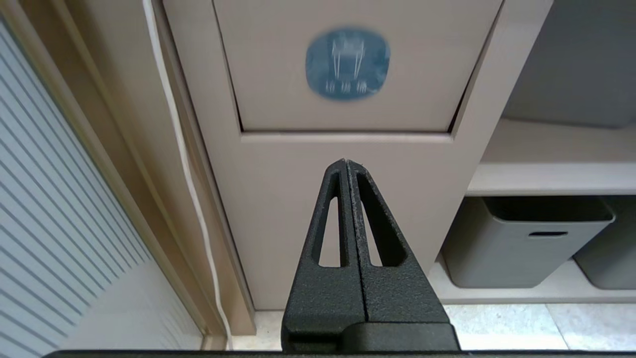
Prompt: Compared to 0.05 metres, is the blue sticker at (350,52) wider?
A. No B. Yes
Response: B. Yes

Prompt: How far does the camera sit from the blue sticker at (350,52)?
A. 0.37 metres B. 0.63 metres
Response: A. 0.37 metres

